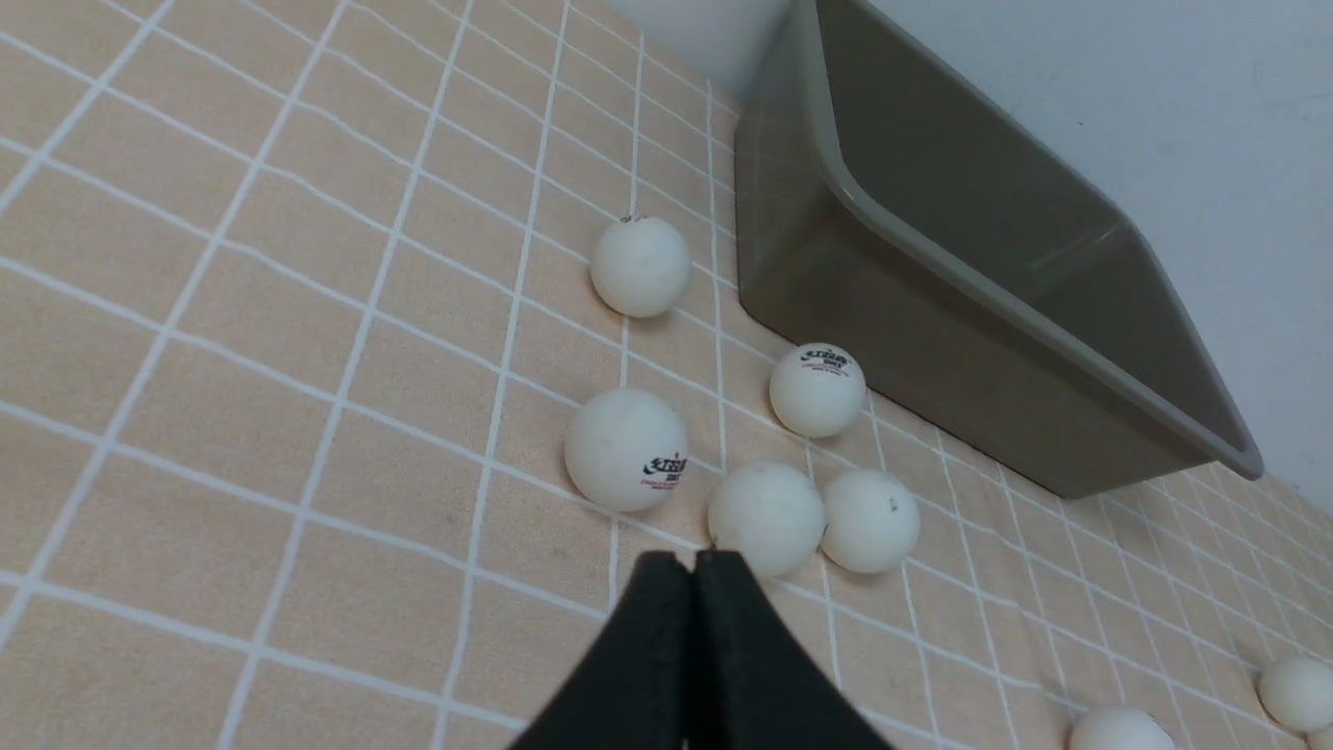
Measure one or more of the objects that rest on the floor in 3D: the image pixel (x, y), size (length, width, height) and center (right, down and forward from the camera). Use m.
- white ping pong ball: [626, 449], [0.037, 0.025, 0.038], [-0.017, 0.028, 0.297] m

